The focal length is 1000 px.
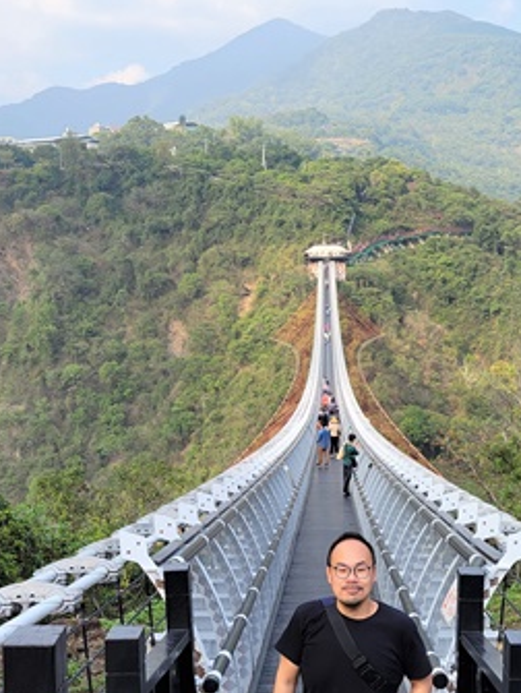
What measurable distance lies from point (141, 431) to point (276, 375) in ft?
22.7

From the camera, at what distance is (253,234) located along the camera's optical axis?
5728 cm

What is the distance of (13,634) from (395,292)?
4526cm

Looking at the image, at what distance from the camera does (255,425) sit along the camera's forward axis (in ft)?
105

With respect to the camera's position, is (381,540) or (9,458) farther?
(9,458)

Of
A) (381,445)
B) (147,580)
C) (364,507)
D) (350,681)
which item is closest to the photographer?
(350,681)

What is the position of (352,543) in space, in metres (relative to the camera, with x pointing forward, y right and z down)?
(2.55, 0.24, 0.50)

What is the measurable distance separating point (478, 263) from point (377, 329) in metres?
9.87

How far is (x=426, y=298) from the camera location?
4618cm

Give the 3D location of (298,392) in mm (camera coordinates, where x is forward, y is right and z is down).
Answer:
(31064, 1198, 1413)

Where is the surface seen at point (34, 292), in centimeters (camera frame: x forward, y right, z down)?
(5330, -1165, -277)

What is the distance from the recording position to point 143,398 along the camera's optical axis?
145ft

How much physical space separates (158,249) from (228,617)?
53.3m

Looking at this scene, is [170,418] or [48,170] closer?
[170,418]

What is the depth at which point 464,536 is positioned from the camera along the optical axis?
3831mm

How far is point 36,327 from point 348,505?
3873 centimetres

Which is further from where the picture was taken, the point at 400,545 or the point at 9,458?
the point at 9,458

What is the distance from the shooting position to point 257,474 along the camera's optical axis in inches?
319

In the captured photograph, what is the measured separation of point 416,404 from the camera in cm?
3366

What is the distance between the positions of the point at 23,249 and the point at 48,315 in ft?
28.2

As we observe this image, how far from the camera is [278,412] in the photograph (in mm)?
29250

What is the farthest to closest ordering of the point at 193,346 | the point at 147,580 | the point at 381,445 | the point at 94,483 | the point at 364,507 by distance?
the point at 193,346
the point at 94,483
the point at 381,445
the point at 364,507
the point at 147,580

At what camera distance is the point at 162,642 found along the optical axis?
312 cm
